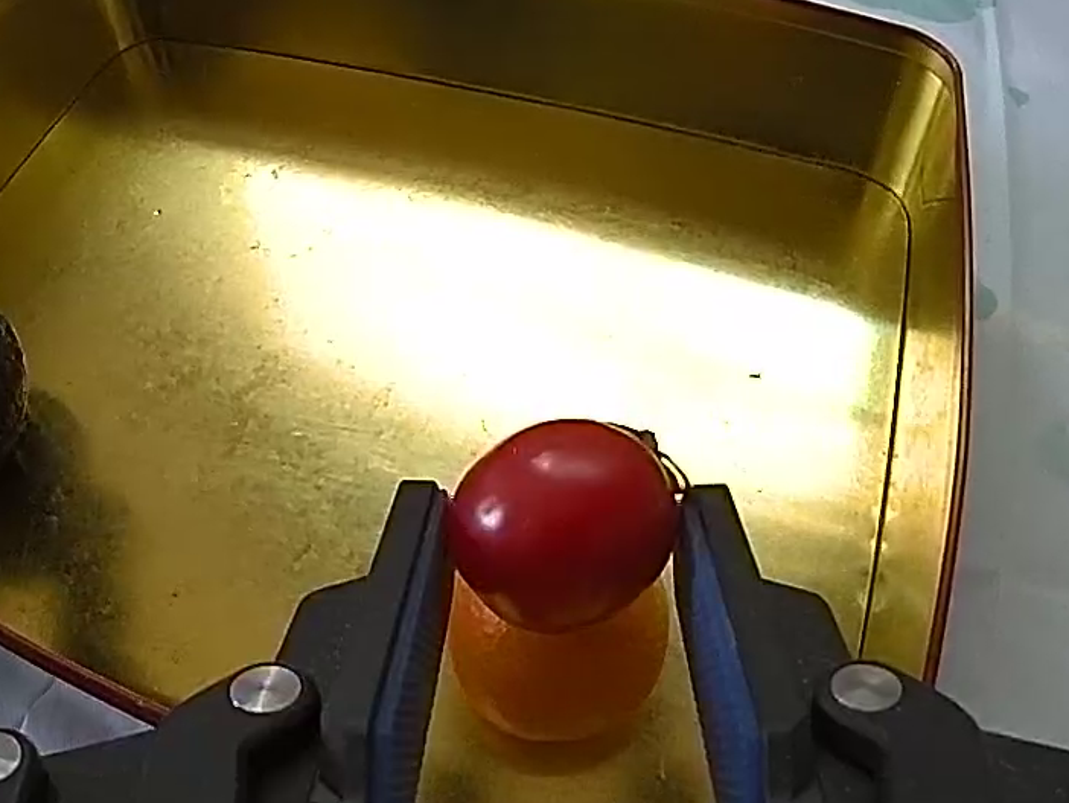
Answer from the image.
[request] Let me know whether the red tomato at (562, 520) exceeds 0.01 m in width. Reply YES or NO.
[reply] YES.
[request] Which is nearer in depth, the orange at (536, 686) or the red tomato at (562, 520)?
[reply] The red tomato is in front.
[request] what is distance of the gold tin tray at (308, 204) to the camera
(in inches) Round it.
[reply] Close to 9 in.
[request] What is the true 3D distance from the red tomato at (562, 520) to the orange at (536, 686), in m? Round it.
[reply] approx 0.04 m
